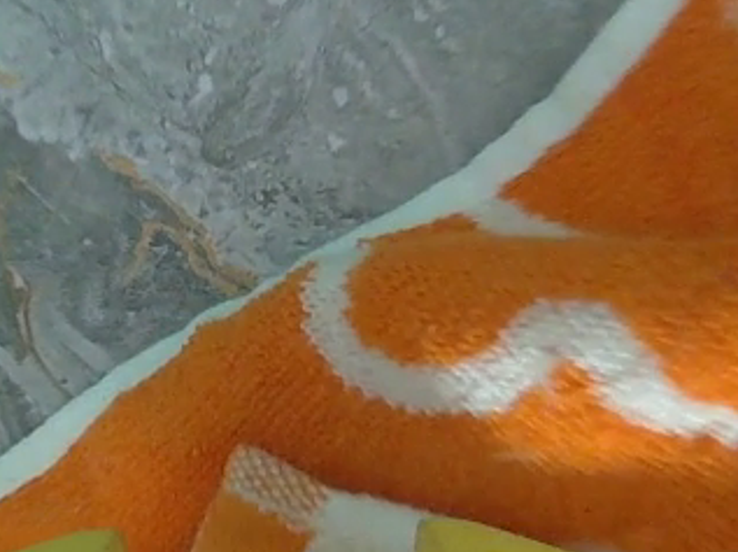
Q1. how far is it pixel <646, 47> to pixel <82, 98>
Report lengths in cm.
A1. Roughly 8.3 centimeters.

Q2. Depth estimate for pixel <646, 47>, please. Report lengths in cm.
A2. 12.7 centimeters.

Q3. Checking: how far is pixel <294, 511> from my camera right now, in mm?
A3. Roughly 118 millimeters.

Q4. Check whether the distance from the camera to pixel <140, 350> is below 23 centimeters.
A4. yes

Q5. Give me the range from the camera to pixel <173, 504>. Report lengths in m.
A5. Roughly 0.128 meters.

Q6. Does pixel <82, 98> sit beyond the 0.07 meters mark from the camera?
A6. yes

